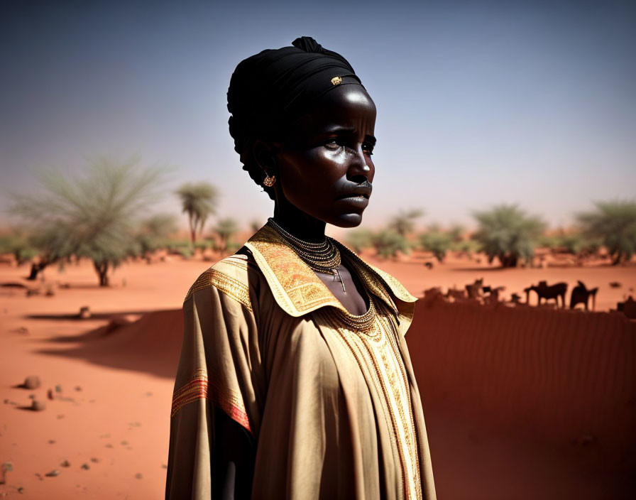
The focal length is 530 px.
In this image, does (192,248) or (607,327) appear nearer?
(607,327)

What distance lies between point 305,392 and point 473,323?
19.6 feet

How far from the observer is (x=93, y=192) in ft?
74.9

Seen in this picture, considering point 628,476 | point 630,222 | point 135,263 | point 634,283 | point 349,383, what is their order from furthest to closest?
point 135,263 → point 630,222 → point 634,283 → point 628,476 → point 349,383

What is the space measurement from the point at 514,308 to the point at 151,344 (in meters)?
7.04

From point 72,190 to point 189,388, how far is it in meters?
23.5

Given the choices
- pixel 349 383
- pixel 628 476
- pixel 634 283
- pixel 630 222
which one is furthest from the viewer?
pixel 630 222

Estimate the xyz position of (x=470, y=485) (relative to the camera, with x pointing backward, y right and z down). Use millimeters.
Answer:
(-5523, 1589, 2444)

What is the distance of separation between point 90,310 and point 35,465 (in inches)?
445

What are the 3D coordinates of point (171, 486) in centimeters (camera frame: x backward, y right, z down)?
(-146, -40, 65)

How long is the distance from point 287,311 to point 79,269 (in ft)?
96.3

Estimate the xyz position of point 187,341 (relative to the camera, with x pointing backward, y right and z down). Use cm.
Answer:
(-147, -36, 25)

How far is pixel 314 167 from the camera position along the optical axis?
1.56 m

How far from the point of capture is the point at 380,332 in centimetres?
174

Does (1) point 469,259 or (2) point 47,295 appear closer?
(2) point 47,295

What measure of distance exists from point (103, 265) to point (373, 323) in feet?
75.0

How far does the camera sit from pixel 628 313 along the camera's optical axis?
6.16 meters

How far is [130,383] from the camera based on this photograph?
868 centimetres

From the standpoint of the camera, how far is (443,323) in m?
7.25

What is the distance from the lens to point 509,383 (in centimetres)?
657

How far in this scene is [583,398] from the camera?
605cm

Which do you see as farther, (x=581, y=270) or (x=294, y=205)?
(x=581, y=270)

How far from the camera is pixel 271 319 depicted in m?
1.50
